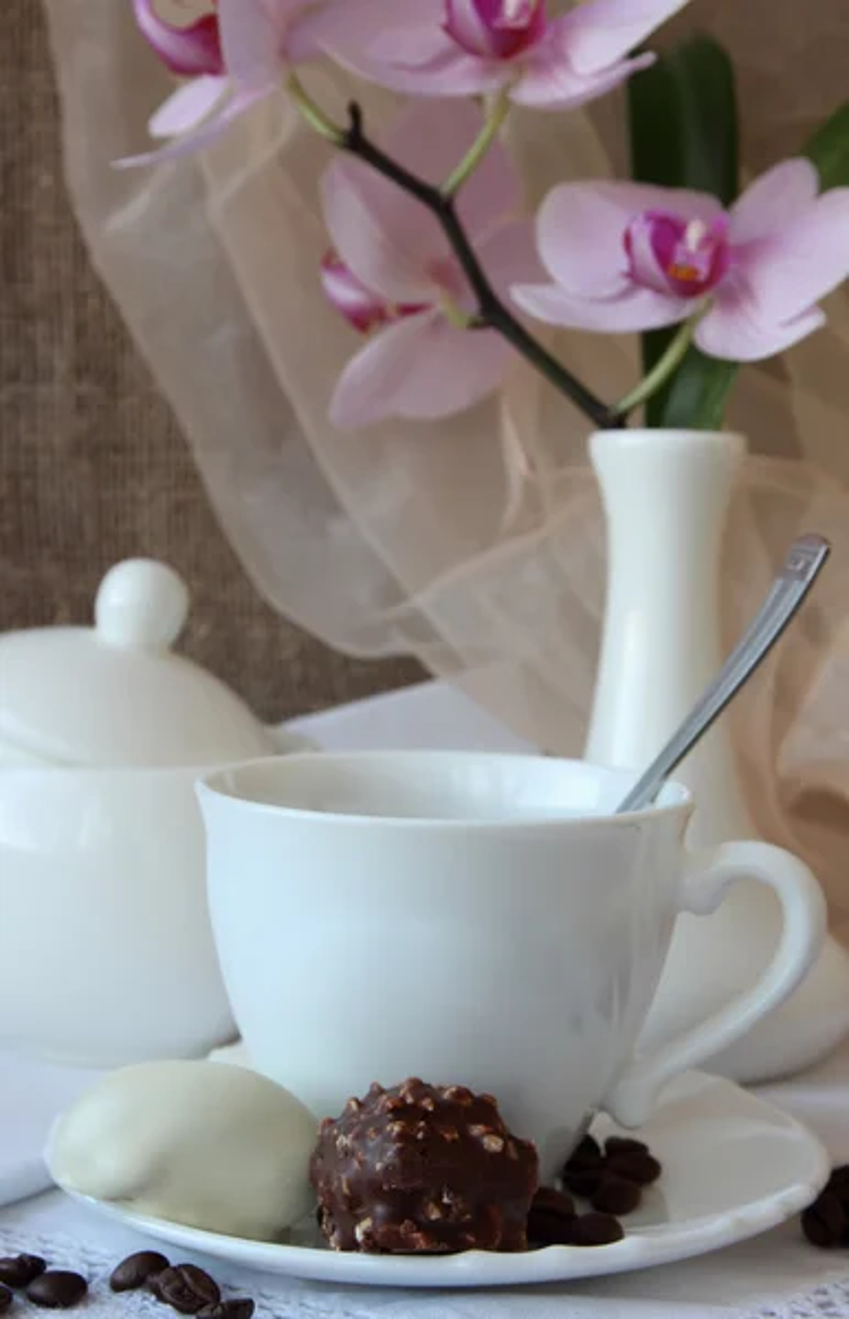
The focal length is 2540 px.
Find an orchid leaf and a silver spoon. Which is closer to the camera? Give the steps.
Orchid leaf: at (700, 163), depth: about 60.7 cm
Silver spoon: at (737, 664), depth: about 50.6 cm
Depths: 50.6 < 60.7
Closer: silver spoon
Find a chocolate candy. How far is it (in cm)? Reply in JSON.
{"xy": [423, 1175], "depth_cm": 40.7}
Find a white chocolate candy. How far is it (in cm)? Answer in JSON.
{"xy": [190, 1146], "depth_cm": 42.1}
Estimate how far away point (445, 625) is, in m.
0.640
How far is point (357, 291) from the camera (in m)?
0.606
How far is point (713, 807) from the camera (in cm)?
55.0
